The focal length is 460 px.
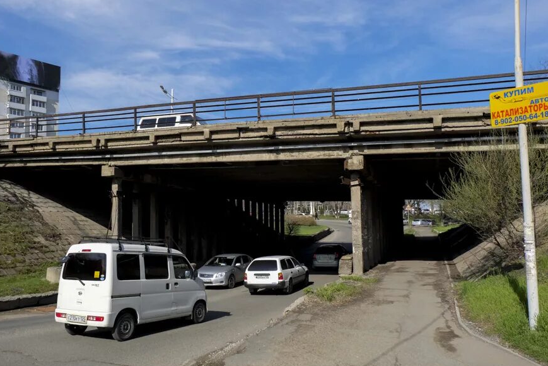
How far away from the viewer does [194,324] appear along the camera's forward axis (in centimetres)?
1134

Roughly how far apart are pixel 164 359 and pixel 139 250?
2855 millimetres

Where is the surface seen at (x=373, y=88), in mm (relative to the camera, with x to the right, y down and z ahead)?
(4064, -3896, 19014)

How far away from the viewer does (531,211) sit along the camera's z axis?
8.90m

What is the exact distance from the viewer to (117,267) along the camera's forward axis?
30.0 feet

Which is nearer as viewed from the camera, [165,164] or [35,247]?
[35,247]

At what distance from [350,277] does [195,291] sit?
7.97 meters

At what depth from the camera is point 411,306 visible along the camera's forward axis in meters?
12.1

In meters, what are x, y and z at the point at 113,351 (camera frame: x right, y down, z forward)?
(-2.95, 3.10, 8.28)

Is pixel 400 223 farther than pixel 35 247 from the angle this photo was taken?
Yes

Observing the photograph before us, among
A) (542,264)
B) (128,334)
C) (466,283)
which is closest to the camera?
(128,334)

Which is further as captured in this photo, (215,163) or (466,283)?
(215,163)

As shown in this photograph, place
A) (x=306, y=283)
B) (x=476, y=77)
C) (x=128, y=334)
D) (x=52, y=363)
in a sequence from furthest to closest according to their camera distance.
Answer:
(x=306, y=283) > (x=476, y=77) > (x=128, y=334) > (x=52, y=363)

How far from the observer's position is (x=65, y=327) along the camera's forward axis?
32.0 ft

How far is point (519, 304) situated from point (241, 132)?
555 inches

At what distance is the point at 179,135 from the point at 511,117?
622 inches

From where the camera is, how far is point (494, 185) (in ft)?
43.0

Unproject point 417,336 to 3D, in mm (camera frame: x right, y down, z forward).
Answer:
(2806, 3014, 8957)

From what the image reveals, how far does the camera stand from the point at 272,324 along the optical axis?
9937 mm

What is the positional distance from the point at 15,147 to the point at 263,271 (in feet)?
53.3

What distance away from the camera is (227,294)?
1851cm

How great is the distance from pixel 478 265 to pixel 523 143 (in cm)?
1040

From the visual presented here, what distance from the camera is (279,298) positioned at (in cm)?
1679
